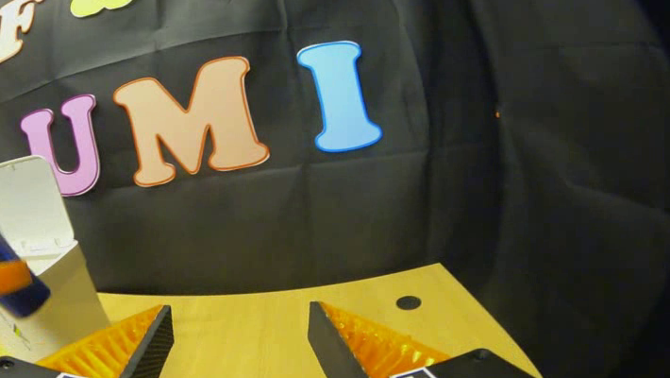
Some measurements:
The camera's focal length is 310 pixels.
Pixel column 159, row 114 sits 61 cm from the camera.
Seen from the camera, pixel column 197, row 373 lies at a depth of 40 cm.
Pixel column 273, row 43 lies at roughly 62 cm from the camera.
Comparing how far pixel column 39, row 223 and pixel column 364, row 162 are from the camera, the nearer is pixel column 39, row 223.
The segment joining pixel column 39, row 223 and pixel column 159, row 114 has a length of 39 cm.
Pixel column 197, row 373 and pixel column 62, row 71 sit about 90 cm from each other.
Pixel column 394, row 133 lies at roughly 70 cm from the camera.
